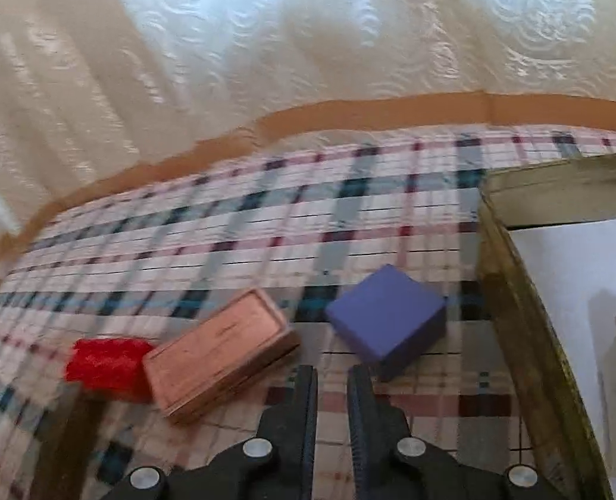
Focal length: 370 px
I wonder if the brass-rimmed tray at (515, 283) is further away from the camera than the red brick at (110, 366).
No
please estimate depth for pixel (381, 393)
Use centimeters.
It's roughly 14.0 centimeters from the lens.
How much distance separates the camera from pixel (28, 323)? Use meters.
Somewhere near 0.282 meters.
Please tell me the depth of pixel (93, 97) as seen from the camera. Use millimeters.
Maybe 346 millimeters.
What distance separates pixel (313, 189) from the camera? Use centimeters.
About 28.0 centimeters from the camera.
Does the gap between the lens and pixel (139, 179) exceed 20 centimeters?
Yes
